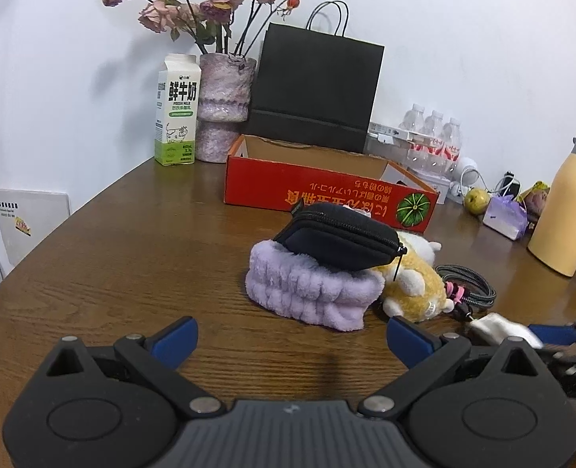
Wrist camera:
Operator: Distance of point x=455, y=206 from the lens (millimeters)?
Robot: 678
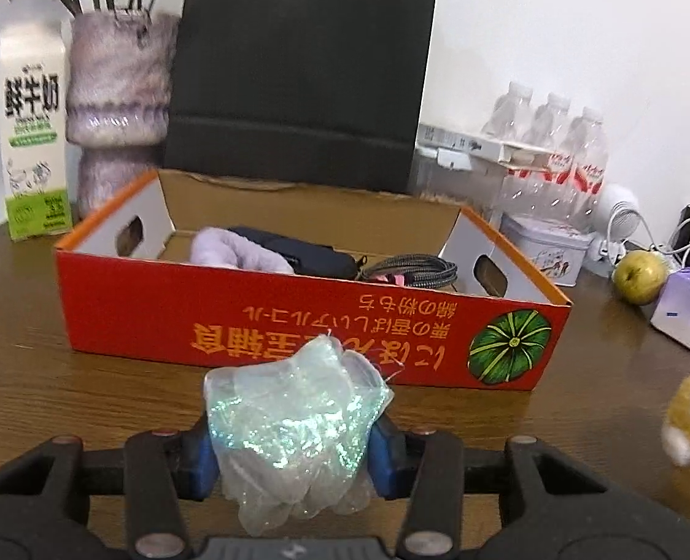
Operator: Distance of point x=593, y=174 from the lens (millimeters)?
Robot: 557
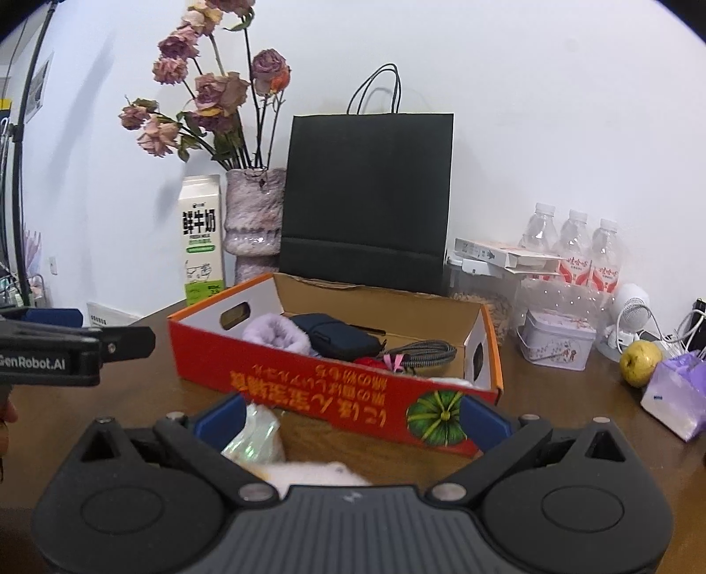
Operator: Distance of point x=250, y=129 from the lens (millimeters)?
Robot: 517
